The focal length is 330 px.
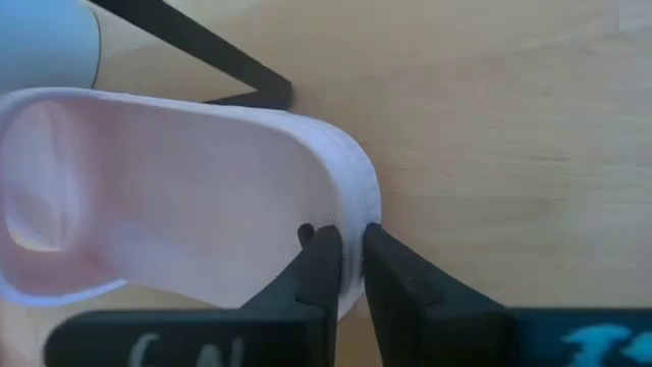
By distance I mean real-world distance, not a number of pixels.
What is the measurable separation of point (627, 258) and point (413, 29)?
0.331ft

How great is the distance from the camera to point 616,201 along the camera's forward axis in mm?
91

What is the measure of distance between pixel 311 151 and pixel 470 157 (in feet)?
0.180

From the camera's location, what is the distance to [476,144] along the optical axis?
111mm

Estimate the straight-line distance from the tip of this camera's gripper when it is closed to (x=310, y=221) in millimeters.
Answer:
20

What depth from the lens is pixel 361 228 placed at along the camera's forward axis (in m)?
0.106

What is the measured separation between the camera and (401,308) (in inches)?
2.76

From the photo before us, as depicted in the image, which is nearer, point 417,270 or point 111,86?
point 417,270

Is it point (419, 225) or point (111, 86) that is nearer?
point (419, 225)

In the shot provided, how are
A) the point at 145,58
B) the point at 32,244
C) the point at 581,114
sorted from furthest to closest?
the point at 145,58
the point at 32,244
the point at 581,114

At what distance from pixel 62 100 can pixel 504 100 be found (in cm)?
18.5

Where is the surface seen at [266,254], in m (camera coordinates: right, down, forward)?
(-0.024, 0.029, 0.130)

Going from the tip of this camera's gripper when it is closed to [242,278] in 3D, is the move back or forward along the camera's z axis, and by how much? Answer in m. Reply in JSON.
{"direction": "forward", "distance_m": 0.026}

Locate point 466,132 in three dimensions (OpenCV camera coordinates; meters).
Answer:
(0.049, -0.018, 0.113)

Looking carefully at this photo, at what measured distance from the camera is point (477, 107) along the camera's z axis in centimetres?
11.2

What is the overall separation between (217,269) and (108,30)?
7.87 inches

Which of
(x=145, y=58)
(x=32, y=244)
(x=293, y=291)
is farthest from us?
(x=145, y=58)

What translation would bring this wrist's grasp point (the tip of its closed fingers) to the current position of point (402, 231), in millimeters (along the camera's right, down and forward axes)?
(19, 0, 14)

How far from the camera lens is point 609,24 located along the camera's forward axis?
9.5 cm

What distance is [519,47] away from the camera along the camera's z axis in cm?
10.7

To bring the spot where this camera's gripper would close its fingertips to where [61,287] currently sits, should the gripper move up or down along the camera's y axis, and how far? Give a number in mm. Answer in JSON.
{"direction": "down", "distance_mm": 29}

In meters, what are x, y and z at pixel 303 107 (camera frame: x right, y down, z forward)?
(-0.010, -0.034, 0.151)

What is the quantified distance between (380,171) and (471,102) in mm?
41

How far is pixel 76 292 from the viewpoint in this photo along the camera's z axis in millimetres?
147

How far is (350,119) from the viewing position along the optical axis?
0.137 m

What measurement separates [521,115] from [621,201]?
0.120ft

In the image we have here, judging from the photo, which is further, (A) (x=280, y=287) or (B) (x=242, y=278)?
(B) (x=242, y=278)
